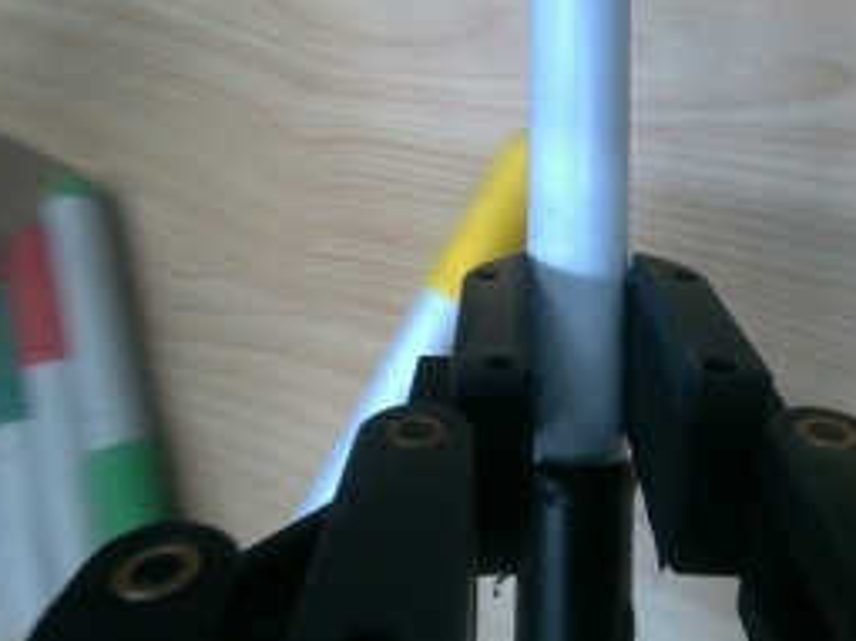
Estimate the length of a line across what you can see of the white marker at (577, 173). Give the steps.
Physical span ≈ 1.3 cm
Edges: (532, 173), (626, 175)
Span in pixels = √((626 - 532)² + (175 - 173)²) = 94 px
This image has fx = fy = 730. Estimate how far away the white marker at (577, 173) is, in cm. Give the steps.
Depth = focal length · physical span / span in pixels = 730 · 1.3 / 94 = 10.1 cm
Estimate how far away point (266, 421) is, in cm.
20.7
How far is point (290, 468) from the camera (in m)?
0.20
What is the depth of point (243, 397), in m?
0.21
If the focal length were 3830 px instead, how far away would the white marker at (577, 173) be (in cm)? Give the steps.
Depth = focal length · physical span / span in pixels = 3830 · 1.3 / 94 = 53.0 cm
